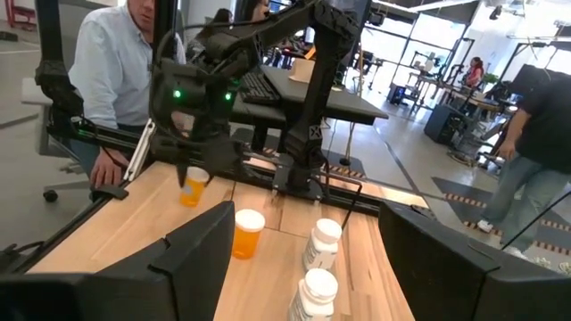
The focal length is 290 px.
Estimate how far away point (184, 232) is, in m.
0.08
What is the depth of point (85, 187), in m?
1.75
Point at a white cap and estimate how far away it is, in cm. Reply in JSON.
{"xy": [251, 219], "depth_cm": 43.6}
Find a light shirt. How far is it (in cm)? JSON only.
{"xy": [110, 74], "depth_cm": 79.9}
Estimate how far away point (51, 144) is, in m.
1.34
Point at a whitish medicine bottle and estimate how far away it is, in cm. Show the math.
Position in the image: (312, 303)
Opposite edges: (296, 293), (333, 300)
Size in pixels = √((333 − 296)² + (300 − 293)²) = 38 px
Physical size ≈ 4.6 cm
Depth = focal length × physical size / size in pixels = 290 × 4.6 / 38 = 35.1 cm
